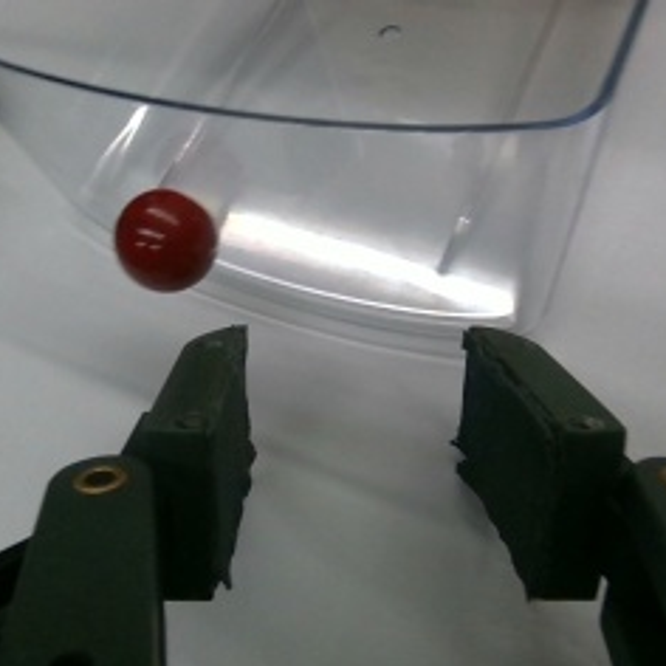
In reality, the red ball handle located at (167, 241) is 1.6 centimetres wide.
